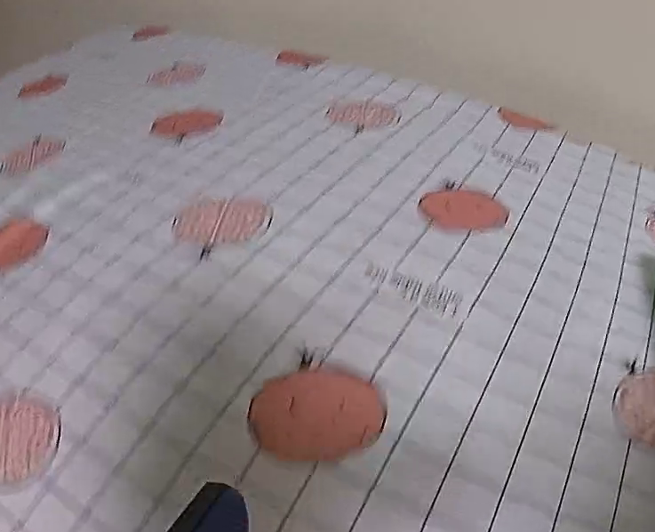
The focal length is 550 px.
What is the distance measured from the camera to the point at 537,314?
0.327m

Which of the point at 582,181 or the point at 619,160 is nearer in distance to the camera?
the point at 582,181

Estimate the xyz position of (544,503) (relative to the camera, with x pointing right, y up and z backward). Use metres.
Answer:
(0.100, -0.114, -0.228)

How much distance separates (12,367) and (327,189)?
0.265 meters

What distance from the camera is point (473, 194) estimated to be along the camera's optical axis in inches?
16.97

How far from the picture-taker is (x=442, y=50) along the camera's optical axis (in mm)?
620

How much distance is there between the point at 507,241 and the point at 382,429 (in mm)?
189

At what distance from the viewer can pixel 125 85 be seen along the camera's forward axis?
607 millimetres

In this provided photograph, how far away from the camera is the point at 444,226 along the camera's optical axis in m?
0.397

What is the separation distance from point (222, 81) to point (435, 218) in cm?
34.1

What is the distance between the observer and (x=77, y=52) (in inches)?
28.59

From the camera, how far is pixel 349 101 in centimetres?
56.0

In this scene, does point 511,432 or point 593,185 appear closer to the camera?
point 511,432

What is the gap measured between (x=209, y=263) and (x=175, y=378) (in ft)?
0.311

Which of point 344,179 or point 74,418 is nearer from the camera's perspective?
point 74,418

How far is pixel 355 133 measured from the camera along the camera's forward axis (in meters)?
0.506

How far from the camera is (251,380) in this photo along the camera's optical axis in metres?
0.288

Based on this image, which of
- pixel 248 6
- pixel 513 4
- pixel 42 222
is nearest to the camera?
pixel 42 222

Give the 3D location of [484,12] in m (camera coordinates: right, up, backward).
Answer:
(0.164, 0.299, -0.570)

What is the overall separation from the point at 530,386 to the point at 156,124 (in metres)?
0.426

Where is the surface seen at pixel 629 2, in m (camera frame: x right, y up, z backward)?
(0.299, 0.297, -0.472)

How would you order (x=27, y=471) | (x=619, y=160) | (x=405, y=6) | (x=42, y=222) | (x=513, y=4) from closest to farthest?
(x=27, y=471) < (x=42, y=222) < (x=619, y=160) < (x=513, y=4) < (x=405, y=6)
